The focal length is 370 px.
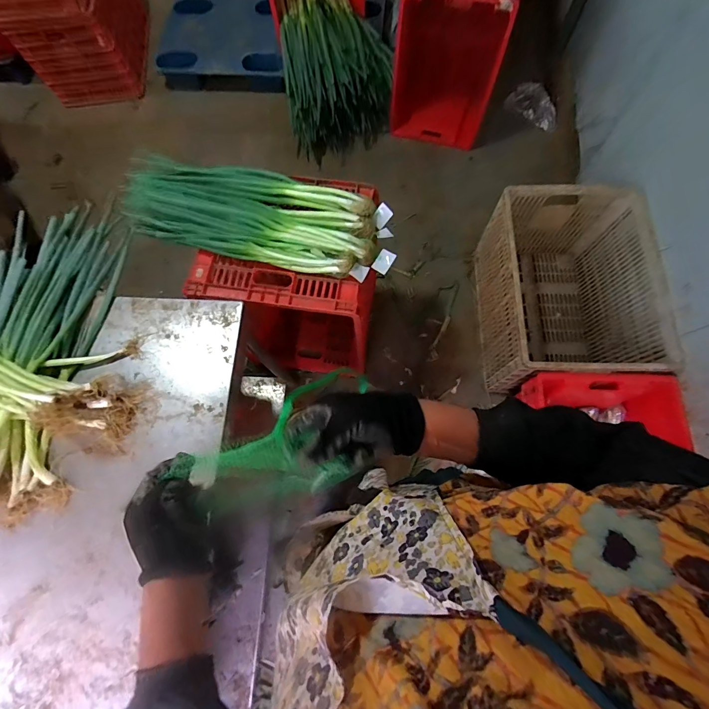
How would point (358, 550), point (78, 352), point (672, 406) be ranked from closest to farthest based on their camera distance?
point (358, 550)
point (78, 352)
point (672, 406)

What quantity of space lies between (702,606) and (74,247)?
1.052 metres

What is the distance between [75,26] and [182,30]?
1.564 ft

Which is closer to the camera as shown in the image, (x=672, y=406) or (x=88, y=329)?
(x=88, y=329)

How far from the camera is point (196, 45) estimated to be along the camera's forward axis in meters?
1.851

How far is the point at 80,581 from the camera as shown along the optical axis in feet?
2.045

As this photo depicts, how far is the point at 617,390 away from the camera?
44.23 inches

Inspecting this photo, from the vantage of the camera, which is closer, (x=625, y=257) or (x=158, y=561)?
(x=158, y=561)

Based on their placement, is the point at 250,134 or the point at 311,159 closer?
the point at 311,159

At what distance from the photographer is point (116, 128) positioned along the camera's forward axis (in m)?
1.970

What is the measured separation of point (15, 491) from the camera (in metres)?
0.648

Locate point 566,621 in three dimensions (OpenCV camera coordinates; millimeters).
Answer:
(118, 149, 205)

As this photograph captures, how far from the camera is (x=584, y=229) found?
4.508 feet

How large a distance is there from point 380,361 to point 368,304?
26.6 cm

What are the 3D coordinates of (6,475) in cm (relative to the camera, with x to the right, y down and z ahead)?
(-63.4, 22.1, 66.8)

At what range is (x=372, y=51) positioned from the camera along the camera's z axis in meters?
1.614

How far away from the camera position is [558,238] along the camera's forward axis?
1457 millimetres

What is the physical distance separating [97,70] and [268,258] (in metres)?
1.754

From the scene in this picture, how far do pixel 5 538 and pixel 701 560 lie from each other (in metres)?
0.928

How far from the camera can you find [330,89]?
162.0 centimetres

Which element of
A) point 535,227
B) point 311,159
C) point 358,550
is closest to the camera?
point 358,550

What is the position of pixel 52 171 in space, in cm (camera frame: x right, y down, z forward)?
(-153.5, -92.8, 186.2)

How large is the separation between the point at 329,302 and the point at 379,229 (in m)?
0.252
